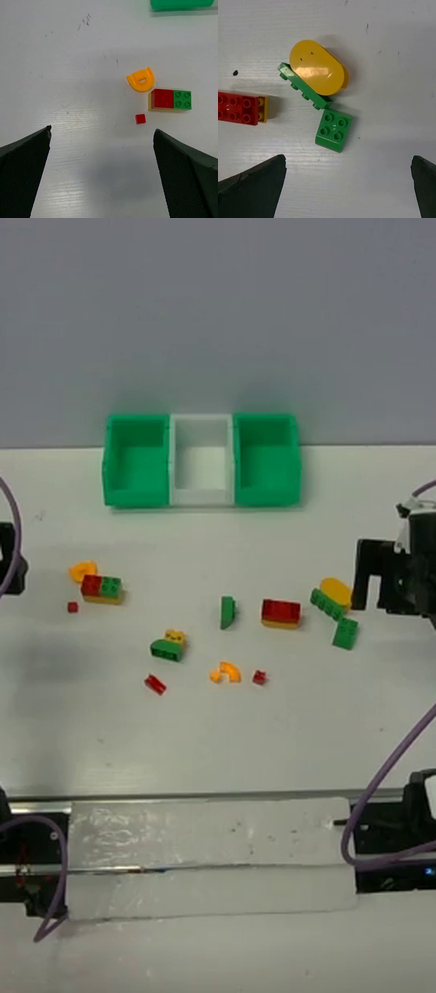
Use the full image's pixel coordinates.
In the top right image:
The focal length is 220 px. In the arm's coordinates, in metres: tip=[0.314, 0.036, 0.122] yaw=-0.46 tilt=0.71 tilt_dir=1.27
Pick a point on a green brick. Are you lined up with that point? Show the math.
Green brick: pixel (335, 130)
Going straight down, the gripper lands at: (366, 132)
Gap right in the image ≈ -0.032 m
Gap up in the image ≈ 0.004 m
Image right, in the arm's axes = (cos(yaw), sin(yaw)) = (cos(-0.46), sin(-0.46)) = (0.896, -0.444)
Image up, in the arm's axes = (-sin(yaw), cos(yaw)) = (0.444, 0.896)
Move = gap right × image right + gap up × image up = -0.032 × (0.896, -0.444) + 0.004 × (0.444, 0.896) = (-0.027, 0.018) m
New position = tip + move = (0.314, 0.036) + (-0.027, 0.018) = (0.287, 0.054) m
Distance to move = √((-0.027)² + 0.018²) = 0.032 m
Lined up (within 0.02 m)? 0.032 ≥ 0.02, so no
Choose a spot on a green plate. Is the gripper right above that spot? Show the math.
Green plate: pixel (304, 86)
Going straight down, the gripper lands at: (366, 132)
Gap right in the image ≈ -0.061 m
Gap up in the image ≈ 0.053 m
Image right, in the arm's axes = (cos(yaw), sin(yaw)) = (cos(-0.46), sin(-0.46)) = (0.896, -0.444)
Image up, in the arm's axes = (-sin(yaw), cos(yaw)) = (0.444, 0.896)
Move = gap right × image right + gap up × image up = -0.061 × (0.896, -0.444) + 0.053 × (0.444, 0.896) = (-0.031, 0.075) m
New position = tip + move = (0.314, 0.036) + (-0.031, 0.075) = (0.283, 0.111) m
Distance to move = √((-0.031)² + 0.075²) = 0.081 m
Lined up (within 0.02 m)? 0.081 ≥ 0.02, so no
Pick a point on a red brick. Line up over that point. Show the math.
Red brick: pixel (232, 106)
Going straight down, the gripper lands at: (366, 132)
Gap right in the image ≈ -0.141 m
Gap up in the image ≈ 0.033 m
Image right, in the arm's axes = (cos(yaw), sin(yaw)) = (cos(-0.46), sin(-0.46)) = (0.896, -0.444)
Image up, in the arm's axes = (-sin(yaw), cos(yaw)) = (0.444, 0.896)
Move = gap right × image right + gap up × image up = -0.141 × (0.896, -0.444) + 0.033 × (0.444, 0.896) = (-0.112, 0.092) m
New position = tip + move = (0.314, 0.036) + (-0.112, 0.092) = (0.202, 0.128) m
Distance to move = √((-0.112)² + 0.092²) = 0.145 m
Lined up before moving (within 0.02 m)? 0.145 ≥ 0.02, so no
